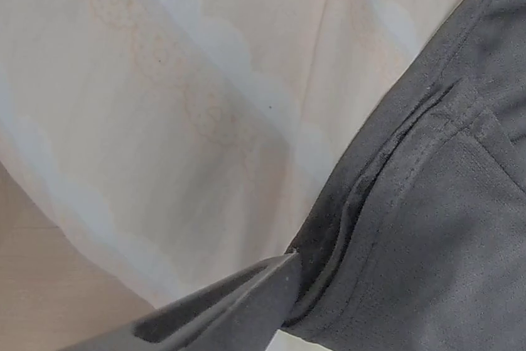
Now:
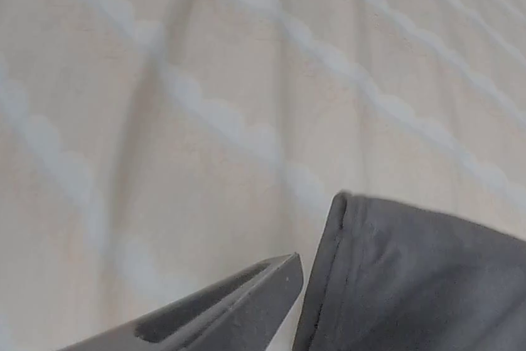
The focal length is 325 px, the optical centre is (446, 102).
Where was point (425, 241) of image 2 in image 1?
out of view
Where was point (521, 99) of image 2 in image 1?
out of view
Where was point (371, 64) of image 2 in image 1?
out of view
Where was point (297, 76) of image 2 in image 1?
out of view
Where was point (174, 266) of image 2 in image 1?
out of view
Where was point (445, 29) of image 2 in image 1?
out of view
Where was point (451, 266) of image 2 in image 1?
out of view
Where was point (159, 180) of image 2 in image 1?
out of view
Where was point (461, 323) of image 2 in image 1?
out of view
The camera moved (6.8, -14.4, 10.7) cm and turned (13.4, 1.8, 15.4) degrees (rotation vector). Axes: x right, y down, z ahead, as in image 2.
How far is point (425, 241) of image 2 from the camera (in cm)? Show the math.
In image 1: out of view, so can't triangulate
Estimated depth ≈ 16.2 cm
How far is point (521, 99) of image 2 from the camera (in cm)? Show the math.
In image 1: out of view, so can't triangulate
Estimated depth ≈ 29.9 cm
